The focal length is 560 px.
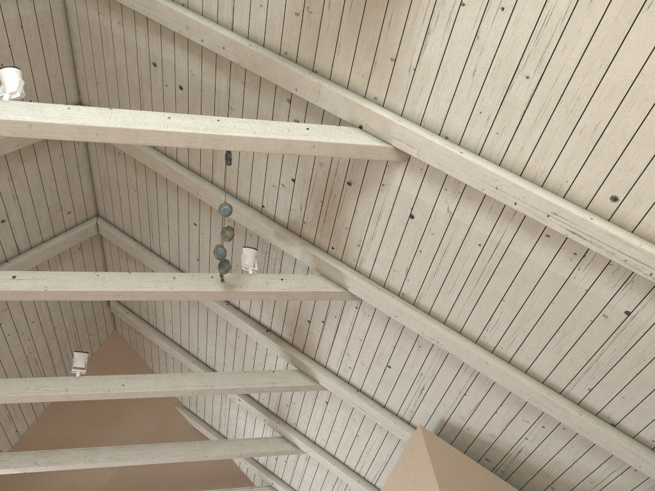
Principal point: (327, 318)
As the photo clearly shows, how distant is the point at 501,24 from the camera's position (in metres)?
1.30

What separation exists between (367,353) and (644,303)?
1033mm

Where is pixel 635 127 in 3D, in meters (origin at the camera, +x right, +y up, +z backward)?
(0.69, 0.43, -1.26)

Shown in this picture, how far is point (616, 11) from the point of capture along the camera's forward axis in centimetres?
116

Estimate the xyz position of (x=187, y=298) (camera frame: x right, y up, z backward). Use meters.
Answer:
(-0.48, 0.07, -1.93)

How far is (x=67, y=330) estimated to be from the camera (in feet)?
10.3

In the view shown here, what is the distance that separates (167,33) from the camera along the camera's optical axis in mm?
1888

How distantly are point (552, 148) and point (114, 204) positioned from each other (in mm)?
2045

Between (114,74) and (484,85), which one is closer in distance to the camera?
(484,85)

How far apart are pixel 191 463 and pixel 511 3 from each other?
3084 mm

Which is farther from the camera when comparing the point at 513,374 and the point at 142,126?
the point at 513,374

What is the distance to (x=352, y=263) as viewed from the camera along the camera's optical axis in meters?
2.00

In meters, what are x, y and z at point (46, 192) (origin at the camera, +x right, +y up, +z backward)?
(-1.25, 0.56, -2.50)

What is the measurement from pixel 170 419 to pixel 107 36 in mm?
2242

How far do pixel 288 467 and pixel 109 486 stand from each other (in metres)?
1.15

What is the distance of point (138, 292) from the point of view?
1.87 meters

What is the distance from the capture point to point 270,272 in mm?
2298

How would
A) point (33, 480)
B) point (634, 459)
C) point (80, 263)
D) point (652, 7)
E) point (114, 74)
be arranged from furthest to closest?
1. point (33, 480)
2. point (80, 263)
3. point (114, 74)
4. point (634, 459)
5. point (652, 7)

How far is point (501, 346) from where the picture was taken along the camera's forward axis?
1832 millimetres

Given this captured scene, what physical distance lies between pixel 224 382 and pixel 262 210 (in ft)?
2.50

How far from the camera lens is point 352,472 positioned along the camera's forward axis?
9.23 ft

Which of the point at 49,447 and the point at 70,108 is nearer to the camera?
the point at 70,108

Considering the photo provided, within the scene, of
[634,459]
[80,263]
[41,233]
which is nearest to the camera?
[634,459]
